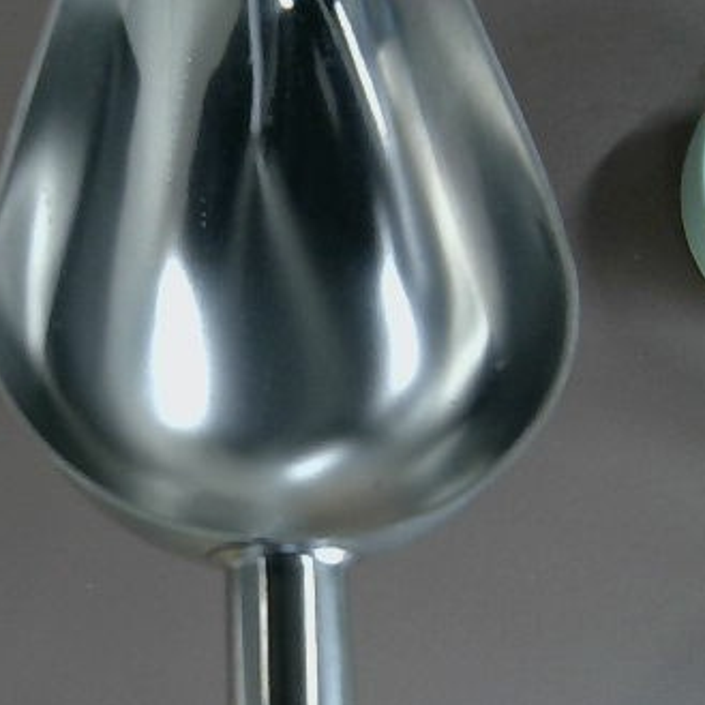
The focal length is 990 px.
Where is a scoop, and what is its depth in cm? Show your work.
Pixel: (275, 275)
Edge pixels: (46, 441), (521, 441)
Apparent size = 521 - 46 = 475 px
Physical size ~ 5.7 cm
Depth = focal length * physical size / apparent size = 990 * 5.7 / 475 = 11.9 cm
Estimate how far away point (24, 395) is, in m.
0.12
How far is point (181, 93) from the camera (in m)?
0.12
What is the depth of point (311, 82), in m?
0.11
